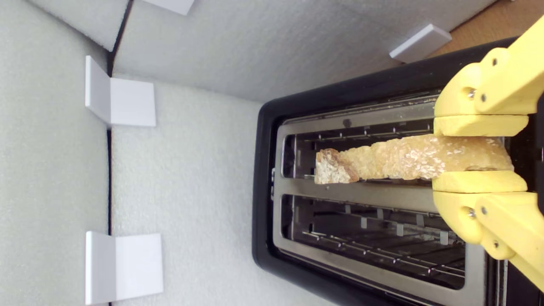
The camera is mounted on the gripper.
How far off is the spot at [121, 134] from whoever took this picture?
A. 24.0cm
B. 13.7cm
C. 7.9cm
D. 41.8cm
D.
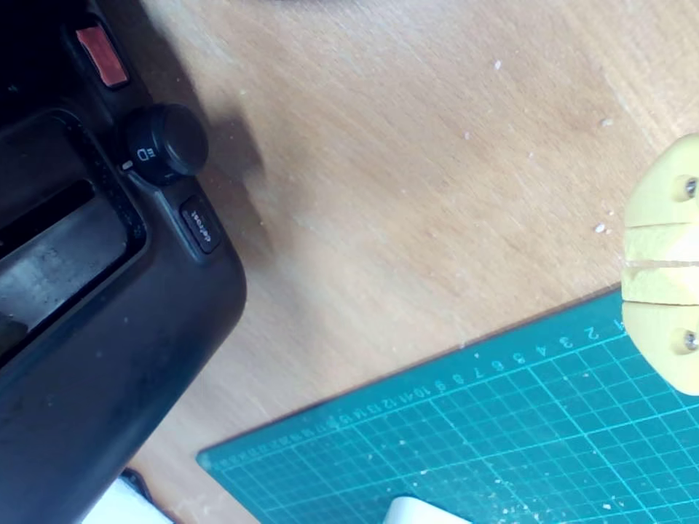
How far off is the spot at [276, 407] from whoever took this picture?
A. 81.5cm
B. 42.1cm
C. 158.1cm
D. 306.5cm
B.
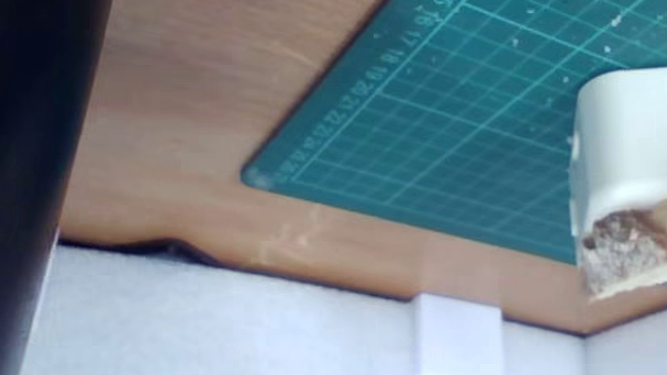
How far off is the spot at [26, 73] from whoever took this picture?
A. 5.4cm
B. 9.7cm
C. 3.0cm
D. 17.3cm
D.
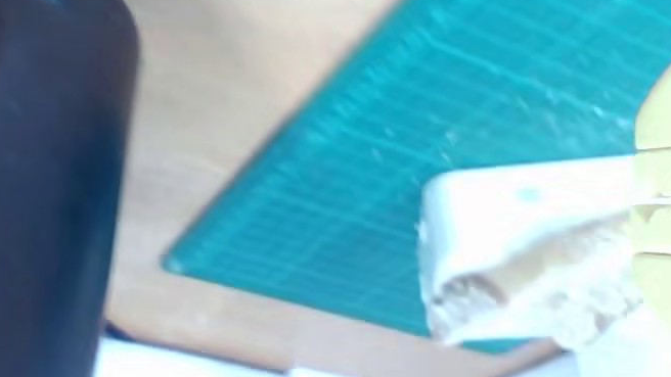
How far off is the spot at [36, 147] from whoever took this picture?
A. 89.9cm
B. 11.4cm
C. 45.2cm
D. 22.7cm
D.
